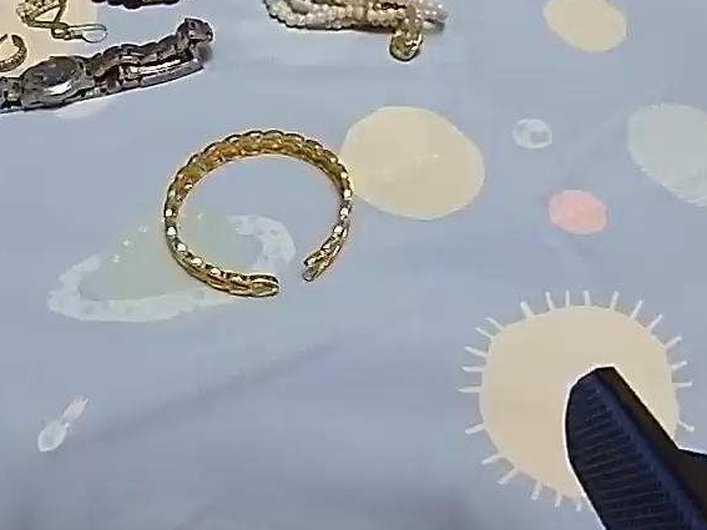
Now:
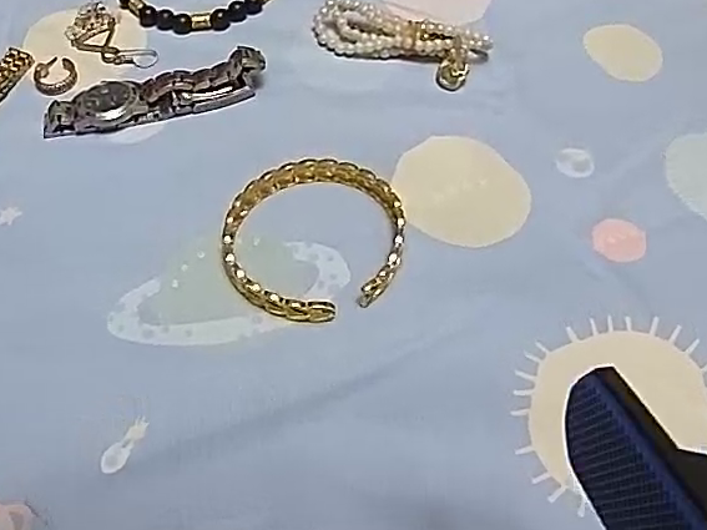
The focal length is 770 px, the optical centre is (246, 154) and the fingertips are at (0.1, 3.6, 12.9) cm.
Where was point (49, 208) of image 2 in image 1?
out of view
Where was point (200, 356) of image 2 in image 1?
[140, 332]
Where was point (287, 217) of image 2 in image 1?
[231, 190]
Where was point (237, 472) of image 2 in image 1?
[175, 451]
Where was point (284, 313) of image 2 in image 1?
[226, 288]
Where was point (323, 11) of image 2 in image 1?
out of view
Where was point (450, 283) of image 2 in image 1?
[399, 256]
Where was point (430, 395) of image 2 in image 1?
[376, 373]
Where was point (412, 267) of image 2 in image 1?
[359, 240]
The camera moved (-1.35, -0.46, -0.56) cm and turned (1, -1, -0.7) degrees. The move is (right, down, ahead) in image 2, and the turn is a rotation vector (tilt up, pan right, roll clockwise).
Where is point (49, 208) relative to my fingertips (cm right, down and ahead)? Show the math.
Same point in image 1: out of view, so can't triangulate
Depth by eye ≈ 26.0 cm
Right of the camera ≈ -6.8 cm
Down from the camera ≈ 1.9 cm
Offset = (right, down, depth) - fingertips = (-6.8, 1.9, 26.0) - (0.1, 3.6, 12.9) = (-6.9, -1.7, 13.1) cm
If I closed now, would that point be between the fingertips? no
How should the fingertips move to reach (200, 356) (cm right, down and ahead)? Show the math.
Same point in image 1: (140, 332)
Lens distortion: small
With the camera's turn undone = (140, 332) rotated by (-1, 1, 0.7) degrees = (151, 345)
Parallax in x = 151 - 200 = -49 px
Pixels from centre = 151 - 246 = -95 px
Depth = (focal length · move right - pixels from centre · move ahead) / parallax = (770 · (-1.35) - (-95) · (-0.56)) / (-49) = (-1039.5 - 53.2) / (-49) = -1092.7 / (-49) = 22.3 cm
Right of the camera ≈ -1.4 cm
Down from the camera ≈ 6.0 cm
Offset = (right, down, depth) - fingertips = (-1.4, 6.0, 22.3) - (0.1, 3.6, 12.9) = (-1.5, 2.4, 9.4) cm
If I closed now, would that point be between the fingertips? no
